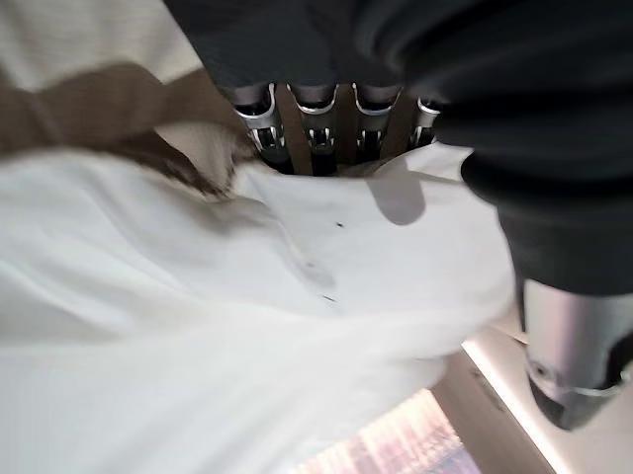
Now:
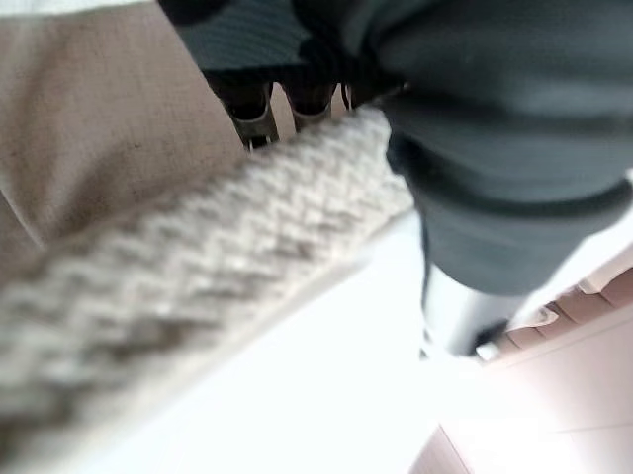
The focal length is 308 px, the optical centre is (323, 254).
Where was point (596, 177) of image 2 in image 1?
out of view
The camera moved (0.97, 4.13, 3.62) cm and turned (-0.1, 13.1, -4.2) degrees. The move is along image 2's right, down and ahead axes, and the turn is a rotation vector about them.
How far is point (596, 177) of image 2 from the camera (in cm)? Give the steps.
Same point in image 1: out of view, so can't triangulate
Estimated depth ~ 6.4 cm
